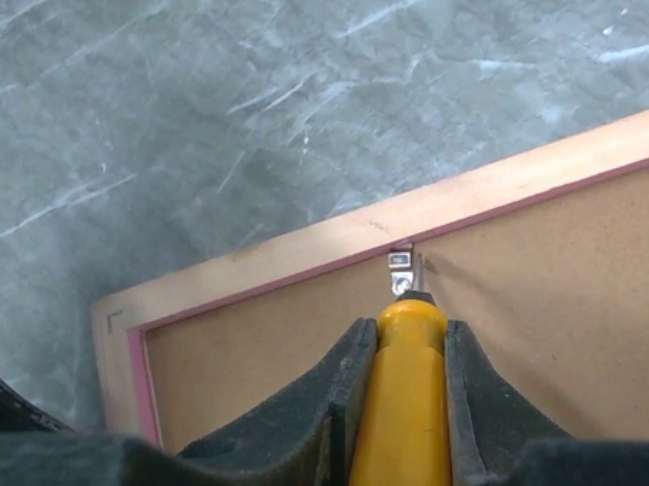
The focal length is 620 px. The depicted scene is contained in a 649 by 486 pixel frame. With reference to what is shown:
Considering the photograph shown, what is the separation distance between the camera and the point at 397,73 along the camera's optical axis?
23.9 centimetres

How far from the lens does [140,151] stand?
28.4 cm

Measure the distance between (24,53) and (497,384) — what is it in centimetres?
30.3

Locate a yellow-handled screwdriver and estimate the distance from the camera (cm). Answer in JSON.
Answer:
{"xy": [398, 446], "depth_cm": 9.7}

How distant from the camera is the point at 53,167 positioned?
0.994 ft

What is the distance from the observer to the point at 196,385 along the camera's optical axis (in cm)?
24.0

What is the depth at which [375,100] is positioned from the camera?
241 millimetres

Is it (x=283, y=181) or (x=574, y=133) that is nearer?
(x=574, y=133)

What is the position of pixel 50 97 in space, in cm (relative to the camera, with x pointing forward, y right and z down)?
(31.1, -12.3, -6.7)

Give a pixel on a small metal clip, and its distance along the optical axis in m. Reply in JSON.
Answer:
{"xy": [401, 264], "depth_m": 0.211}

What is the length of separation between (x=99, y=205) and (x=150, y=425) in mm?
101

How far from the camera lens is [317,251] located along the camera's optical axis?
0.714 ft

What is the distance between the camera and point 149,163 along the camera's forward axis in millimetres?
281

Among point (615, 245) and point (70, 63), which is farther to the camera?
point (70, 63)

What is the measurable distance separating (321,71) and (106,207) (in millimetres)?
111

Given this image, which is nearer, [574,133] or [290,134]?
[574,133]

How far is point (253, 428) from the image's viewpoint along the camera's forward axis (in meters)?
0.084

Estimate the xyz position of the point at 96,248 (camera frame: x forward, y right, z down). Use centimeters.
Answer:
(28.5, -9.5, 0.3)

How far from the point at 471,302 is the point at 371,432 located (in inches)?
4.27
